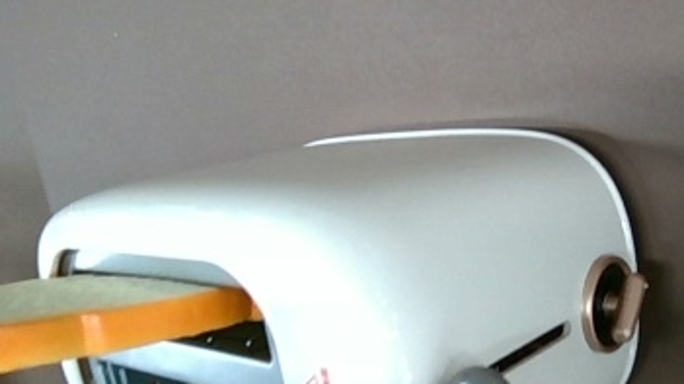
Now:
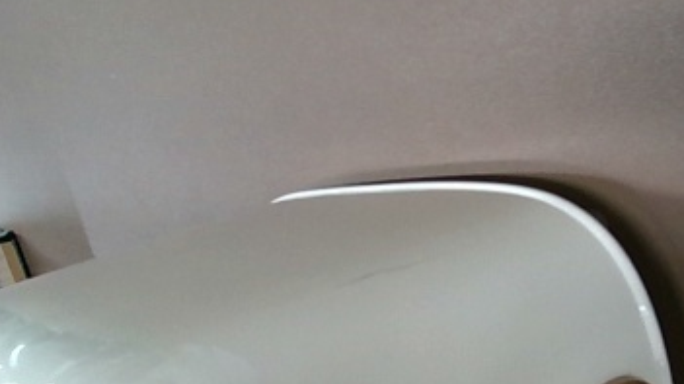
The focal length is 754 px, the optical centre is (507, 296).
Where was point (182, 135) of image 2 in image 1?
[192, 91]
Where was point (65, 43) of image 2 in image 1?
[58, 1]
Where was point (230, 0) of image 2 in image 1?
out of view
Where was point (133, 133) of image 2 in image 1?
[130, 87]
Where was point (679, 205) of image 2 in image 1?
[646, 150]
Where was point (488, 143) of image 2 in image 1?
[503, 104]
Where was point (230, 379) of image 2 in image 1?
[403, 215]
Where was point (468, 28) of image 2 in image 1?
[497, 20]
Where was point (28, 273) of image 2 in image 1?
out of view
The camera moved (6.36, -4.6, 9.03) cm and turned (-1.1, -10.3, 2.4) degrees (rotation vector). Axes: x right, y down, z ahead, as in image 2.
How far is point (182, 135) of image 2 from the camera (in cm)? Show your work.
In image 1: (192, 91)
Lens distortion: small
With the camera's turn undone = (192, 91) rotated by (1.1, 10.3, -2.4) degrees = (332, 97)
Parallax in x = 332 - 182 = 150 px
Pixels from centre = 332 - 507 = -175 px
Depth = (focal length · move right - pixels from centre · move ahead) / parallax = (754 · 6.36 - (-175) · 9.03) / 150 = (4795.44 - (-1580.25)) / 150 = 6375.69 / 150 = 42.5 cm
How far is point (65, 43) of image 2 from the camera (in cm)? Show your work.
In image 1: (58, 1)
Lens distortion: small
With the camera's turn undone = (58, 1) rotated by (1.1, 10.3, -2.4) degrees = (212, 25)
Parallax in x = 212 - 65 = 147 px
Pixels from centre = 212 - 507 = -295 px
Depth = (focal length · move right - pixels from centre · move ahead) / parallax = (754 · 6.36 - (-295) · 9.03) / 147 = (4795.44 - (-2663.85)) / 147 = 7459.29 / 147 = 50.7 cm
